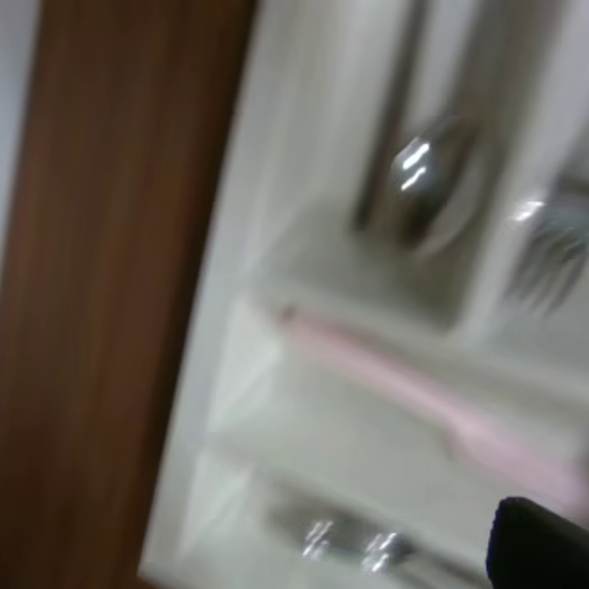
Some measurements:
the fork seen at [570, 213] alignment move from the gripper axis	6 in right; 0 in up
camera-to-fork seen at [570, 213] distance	10 in
